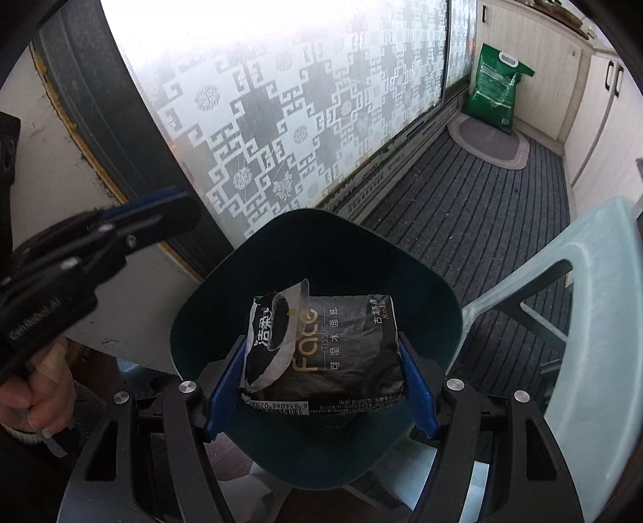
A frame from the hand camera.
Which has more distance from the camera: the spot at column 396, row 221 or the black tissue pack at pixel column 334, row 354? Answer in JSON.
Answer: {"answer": "spot at column 396, row 221"}
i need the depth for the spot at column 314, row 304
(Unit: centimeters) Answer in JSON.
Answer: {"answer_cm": 11.3}
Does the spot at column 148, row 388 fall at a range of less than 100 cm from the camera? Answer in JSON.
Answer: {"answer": true}
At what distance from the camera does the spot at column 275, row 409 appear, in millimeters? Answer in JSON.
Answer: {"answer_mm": 85}
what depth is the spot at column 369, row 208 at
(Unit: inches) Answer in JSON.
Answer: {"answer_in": 23.5}
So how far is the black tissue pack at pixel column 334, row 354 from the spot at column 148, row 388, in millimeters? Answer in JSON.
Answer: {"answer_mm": 767}
